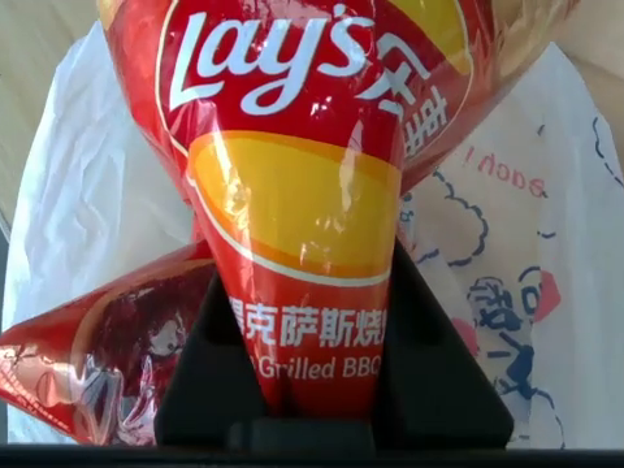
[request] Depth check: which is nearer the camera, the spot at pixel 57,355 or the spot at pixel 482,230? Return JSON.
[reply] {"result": "spot at pixel 57,355"}
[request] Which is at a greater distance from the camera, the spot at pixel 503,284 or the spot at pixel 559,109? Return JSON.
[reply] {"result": "spot at pixel 503,284"}
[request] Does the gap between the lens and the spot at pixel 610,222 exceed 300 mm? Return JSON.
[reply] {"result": false}
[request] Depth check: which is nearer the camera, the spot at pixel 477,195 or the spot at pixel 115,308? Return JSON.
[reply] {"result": "spot at pixel 115,308"}
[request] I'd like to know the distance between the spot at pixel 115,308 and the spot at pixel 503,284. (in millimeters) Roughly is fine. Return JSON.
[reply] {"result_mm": 227}
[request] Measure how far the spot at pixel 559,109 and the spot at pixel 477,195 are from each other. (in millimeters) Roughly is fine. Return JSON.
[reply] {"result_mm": 102}
